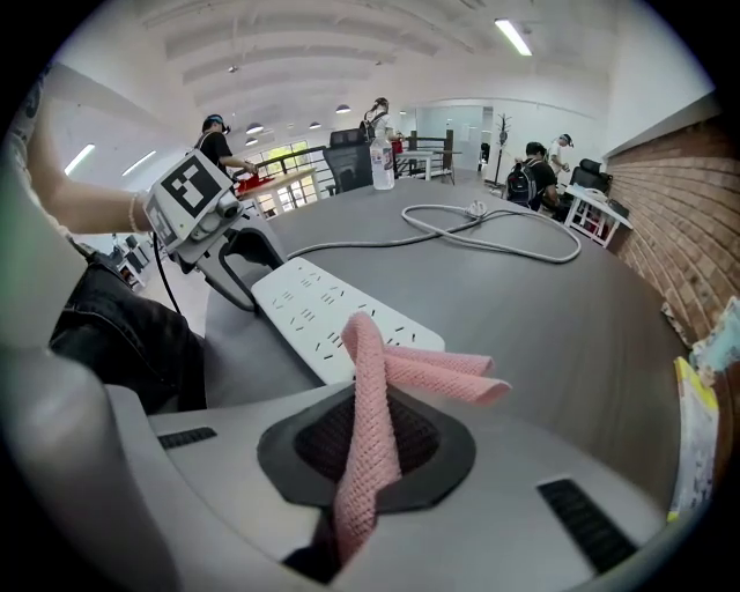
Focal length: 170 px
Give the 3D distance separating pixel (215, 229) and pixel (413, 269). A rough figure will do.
around 261 mm
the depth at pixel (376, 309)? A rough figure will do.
around 156 mm
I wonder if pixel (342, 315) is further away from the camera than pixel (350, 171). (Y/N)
N
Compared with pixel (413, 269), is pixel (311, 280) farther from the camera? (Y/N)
N
